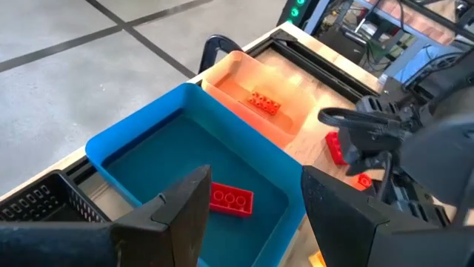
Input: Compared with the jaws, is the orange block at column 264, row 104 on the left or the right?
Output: right
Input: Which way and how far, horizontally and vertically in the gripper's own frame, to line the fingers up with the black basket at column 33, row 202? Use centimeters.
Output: 23.0 cm left, 9.8 cm down
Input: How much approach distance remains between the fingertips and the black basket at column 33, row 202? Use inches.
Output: 4.6 in
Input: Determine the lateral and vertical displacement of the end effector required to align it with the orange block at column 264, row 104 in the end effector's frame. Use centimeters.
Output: 4.0 cm right, 5.0 cm down
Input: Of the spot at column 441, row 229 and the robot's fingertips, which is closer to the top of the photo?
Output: the robot's fingertips
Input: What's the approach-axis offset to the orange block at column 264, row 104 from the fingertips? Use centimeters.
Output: 38.2 cm
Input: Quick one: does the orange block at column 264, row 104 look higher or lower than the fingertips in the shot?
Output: higher
